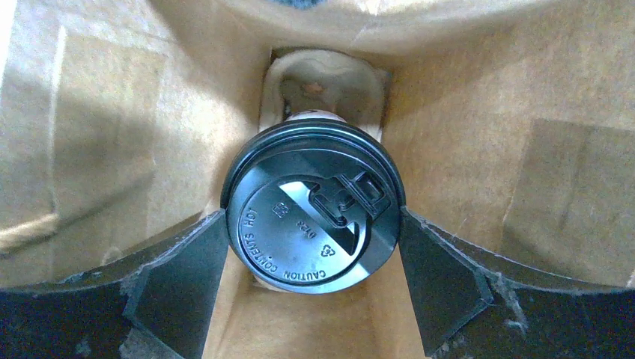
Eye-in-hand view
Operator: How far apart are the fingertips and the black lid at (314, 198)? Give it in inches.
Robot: 0.7
